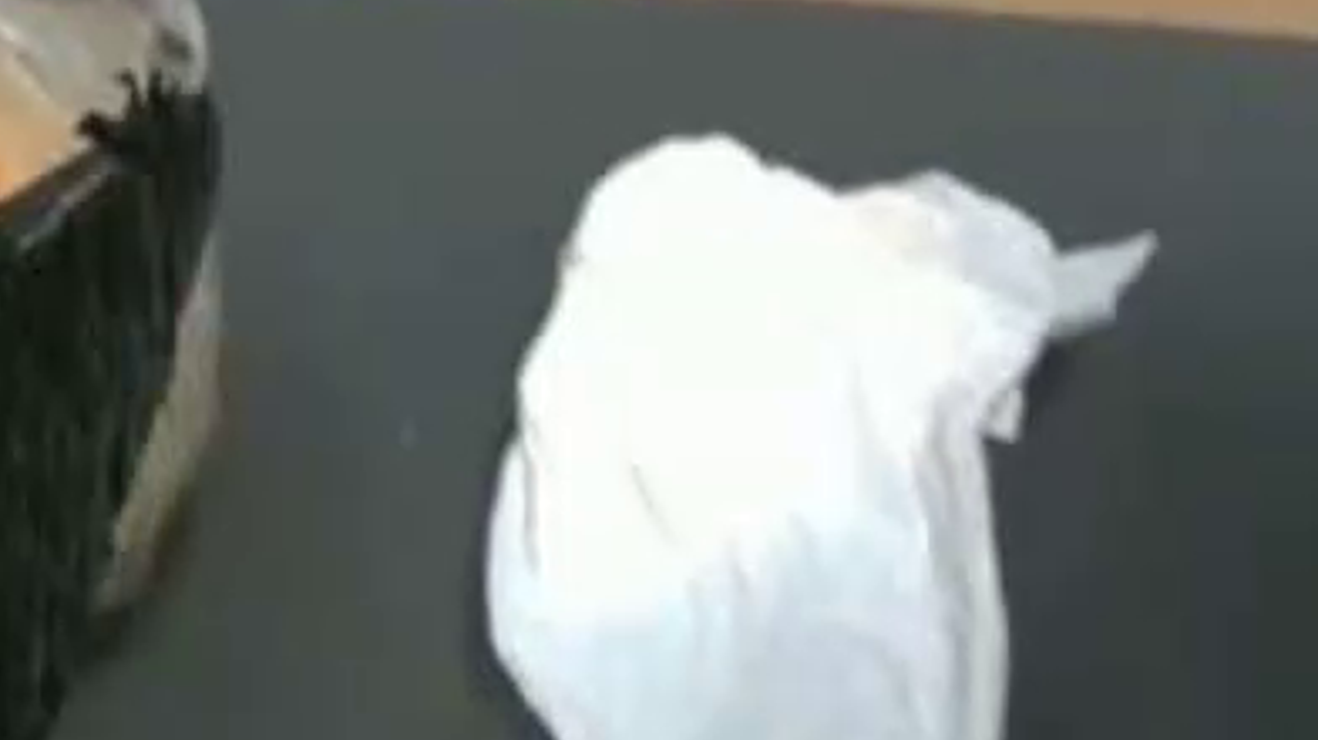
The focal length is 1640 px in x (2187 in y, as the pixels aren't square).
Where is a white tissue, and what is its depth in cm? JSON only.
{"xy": [738, 529], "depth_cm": 22.5}
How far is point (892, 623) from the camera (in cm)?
21.8
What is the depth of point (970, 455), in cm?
22.3
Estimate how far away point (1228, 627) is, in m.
0.230
